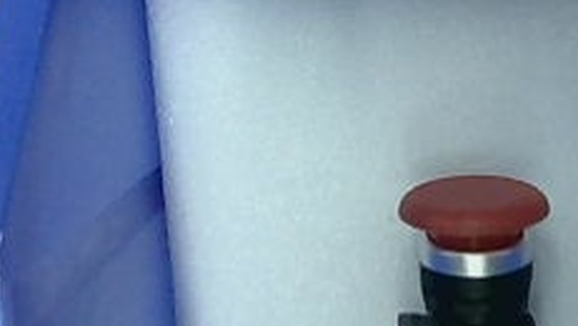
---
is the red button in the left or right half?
right

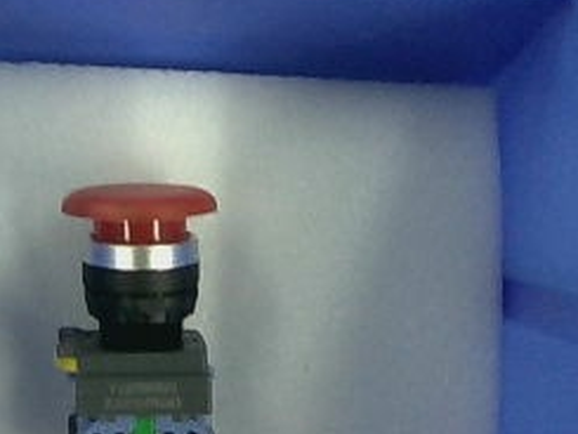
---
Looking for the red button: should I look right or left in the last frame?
left

